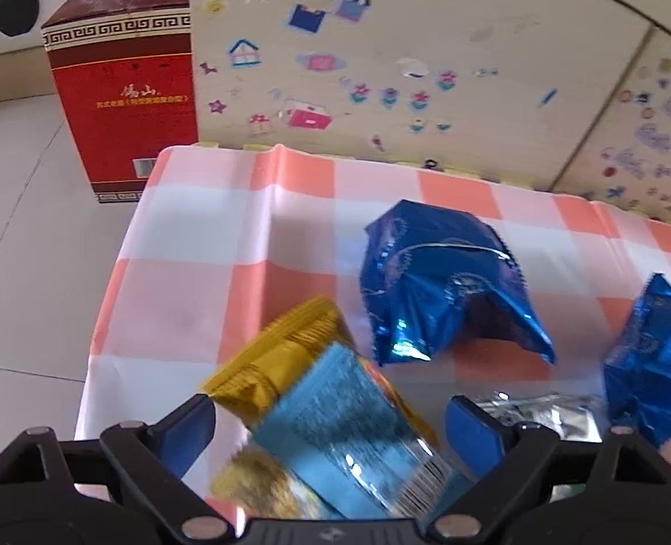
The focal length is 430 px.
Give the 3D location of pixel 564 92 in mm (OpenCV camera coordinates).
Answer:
(146, -118, 231)

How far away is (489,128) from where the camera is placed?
0.262 metres

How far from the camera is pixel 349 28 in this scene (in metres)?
0.209

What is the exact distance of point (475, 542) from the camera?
0.052 metres

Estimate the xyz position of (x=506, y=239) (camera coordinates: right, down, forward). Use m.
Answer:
(0.106, -0.021, 0.254)

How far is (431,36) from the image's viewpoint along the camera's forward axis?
0.211 m

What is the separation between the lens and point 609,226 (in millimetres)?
283

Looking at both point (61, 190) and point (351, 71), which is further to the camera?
point (61, 190)

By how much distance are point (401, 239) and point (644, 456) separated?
12.9 centimetres

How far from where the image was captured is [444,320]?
0.526ft

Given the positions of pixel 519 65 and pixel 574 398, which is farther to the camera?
pixel 519 65

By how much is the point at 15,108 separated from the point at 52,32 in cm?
51.4

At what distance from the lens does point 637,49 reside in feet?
0.635

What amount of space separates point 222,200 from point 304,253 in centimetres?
5.9

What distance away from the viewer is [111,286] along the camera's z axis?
0.194m

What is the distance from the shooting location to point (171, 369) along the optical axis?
0.565 feet

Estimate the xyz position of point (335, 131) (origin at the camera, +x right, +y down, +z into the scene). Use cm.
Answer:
(0.0, -9.2, 27.2)

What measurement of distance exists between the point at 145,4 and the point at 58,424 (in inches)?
18.22

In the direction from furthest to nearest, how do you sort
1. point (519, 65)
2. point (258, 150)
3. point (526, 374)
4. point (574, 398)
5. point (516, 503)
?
point (258, 150)
point (519, 65)
point (526, 374)
point (574, 398)
point (516, 503)

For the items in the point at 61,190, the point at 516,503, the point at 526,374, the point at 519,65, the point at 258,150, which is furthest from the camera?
the point at 61,190

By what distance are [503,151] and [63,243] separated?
552mm

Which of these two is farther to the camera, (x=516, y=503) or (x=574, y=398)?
(x=574, y=398)

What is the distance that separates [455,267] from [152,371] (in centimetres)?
13.4
